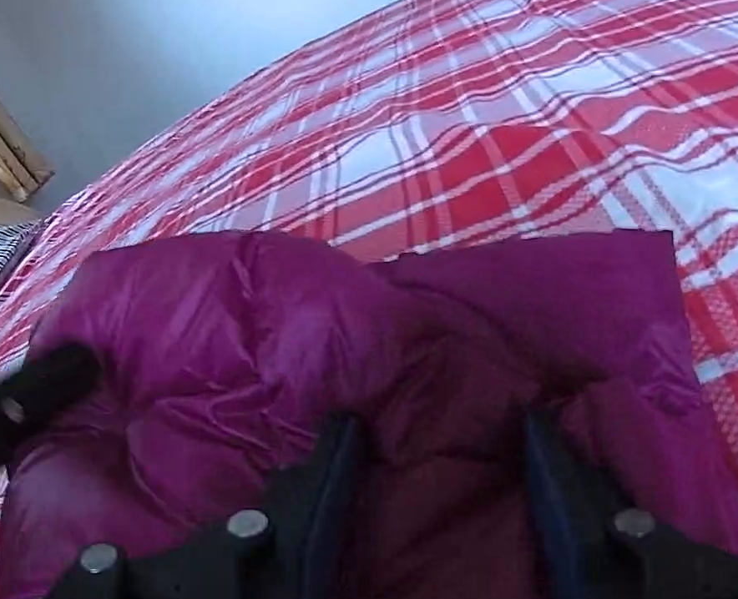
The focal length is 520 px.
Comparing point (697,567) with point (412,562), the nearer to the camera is point (697,567).
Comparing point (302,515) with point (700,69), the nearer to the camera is point (302,515).
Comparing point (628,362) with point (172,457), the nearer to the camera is point (628,362).
